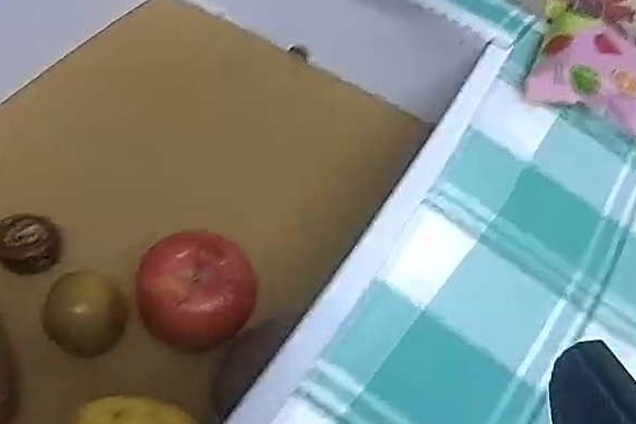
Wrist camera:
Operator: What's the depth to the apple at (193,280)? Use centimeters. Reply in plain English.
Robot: In this image, the depth of the apple at (193,280) is roughly 35.5 centimeters.
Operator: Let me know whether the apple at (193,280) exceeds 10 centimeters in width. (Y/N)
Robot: N
